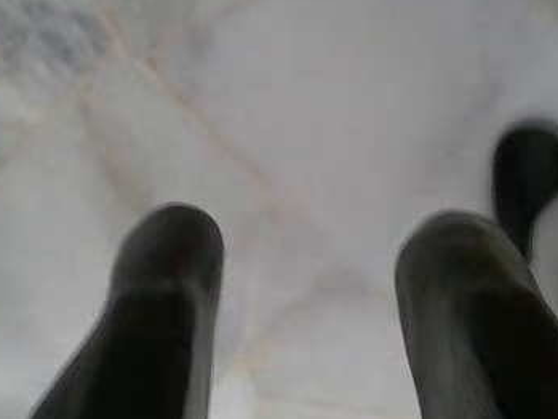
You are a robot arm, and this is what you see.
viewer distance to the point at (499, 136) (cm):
60.9
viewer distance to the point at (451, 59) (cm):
60.2
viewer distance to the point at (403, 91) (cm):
60.8
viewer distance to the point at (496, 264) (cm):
8.4
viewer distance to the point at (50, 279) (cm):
66.0
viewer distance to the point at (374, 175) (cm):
62.0
